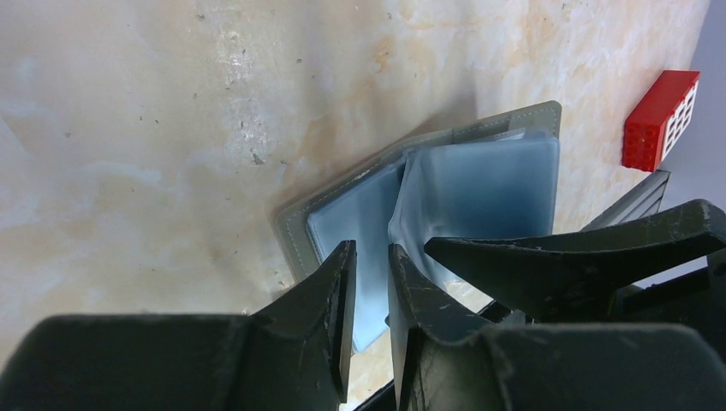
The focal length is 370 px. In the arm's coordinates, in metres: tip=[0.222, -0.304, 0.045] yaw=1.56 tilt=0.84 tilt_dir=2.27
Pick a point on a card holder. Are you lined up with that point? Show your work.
Card holder: pixel (479, 184)
Spot straight below the gripper: (332, 232)
Gap right in the picture ~ 0.072 m
Gap up in the picture ~ 0.015 m
Picture right, in the arm's axes = (cos(yaw), sin(yaw)) = (cos(1.56), sin(1.56)) = (0.011, 1.000)
Picture up, in the arm's axes = (-sin(yaw), cos(yaw)) = (-1.000, 0.011)
Move = gap right * picture right + gap up * picture up = 0.072 * (0.011, 1.000) + 0.015 * (-1.000, 0.011) = (-0.014, 0.072) m
New position = tip + move = (0.222, -0.304) + (-0.014, 0.072) = (0.208, -0.232) m
Distance to move = sqrt((-0.014)**2 + 0.072**2) = 0.073 m
Lined up (within 0.02 m)? 0.073 >= 0.02, so no
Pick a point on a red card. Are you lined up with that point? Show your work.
Red card: pixel (661, 121)
Spot straight below the gripper: (332, 232)
Gap right in the picture ~ 0.377 m
Gap up in the picture ~ 0.020 m
Picture right, in the arm's axes = (cos(yaw), sin(yaw)) = (cos(1.56), sin(1.56)) = (0.011, 1.000)
Picture up, in the arm's axes = (-sin(yaw), cos(yaw)) = (-1.000, 0.011)
Move = gap right * picture right + gap up * picture up = 0.377 * (0.011, 1.000) + 0.020 * (-1.000, 0.011) = (-0.016, 0.377) m
New position = tip + move = (0.222, -0.304) + (-0.016, 0.377) = (0.206, 0.073) m
Distance to move = sqrt((-0.016)**2 + 0.377**2) = 0.377 m
Lined up (within 0.02 m)? 0.377 >= 0.02, so no
